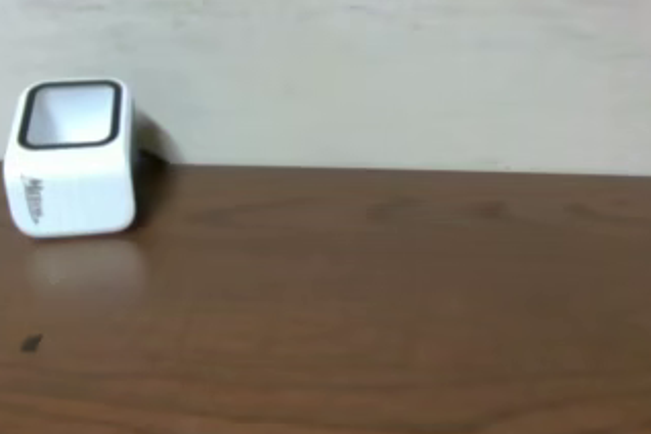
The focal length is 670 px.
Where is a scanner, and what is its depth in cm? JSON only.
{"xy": [72, 158], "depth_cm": 45.6}
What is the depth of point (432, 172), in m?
0.595
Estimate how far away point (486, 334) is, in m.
0.394
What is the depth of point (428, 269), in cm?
45.7
